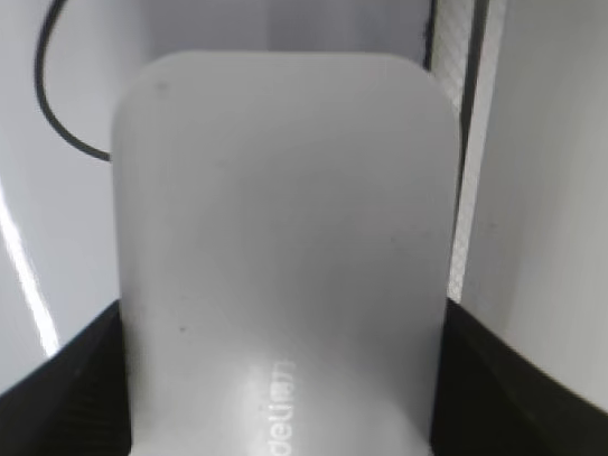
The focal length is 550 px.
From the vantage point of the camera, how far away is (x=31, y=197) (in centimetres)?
18.3

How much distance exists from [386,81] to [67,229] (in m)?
0.137

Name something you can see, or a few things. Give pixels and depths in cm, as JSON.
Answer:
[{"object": "eraser", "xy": [283, 251], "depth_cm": 9.9}]

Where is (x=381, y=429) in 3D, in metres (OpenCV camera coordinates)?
(0.015, 0.040, 0.110)

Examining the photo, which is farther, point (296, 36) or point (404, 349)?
point (296, 36)

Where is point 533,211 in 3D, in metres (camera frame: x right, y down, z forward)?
(0.078, -0.006, 0.190)

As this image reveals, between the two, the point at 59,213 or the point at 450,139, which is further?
the point at 59,213

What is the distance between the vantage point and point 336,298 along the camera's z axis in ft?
0.334

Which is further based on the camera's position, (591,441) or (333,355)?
(333,355)

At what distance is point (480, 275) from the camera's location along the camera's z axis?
203 mm

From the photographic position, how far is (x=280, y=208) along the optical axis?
3.81 inches

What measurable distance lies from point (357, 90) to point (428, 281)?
0.037 m

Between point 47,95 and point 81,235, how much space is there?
2.01 inches

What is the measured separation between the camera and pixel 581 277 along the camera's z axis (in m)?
0.203

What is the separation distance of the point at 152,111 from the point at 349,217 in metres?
0.039

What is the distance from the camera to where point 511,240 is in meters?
0.196

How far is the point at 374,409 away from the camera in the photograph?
0.109 m

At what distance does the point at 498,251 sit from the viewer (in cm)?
19.8
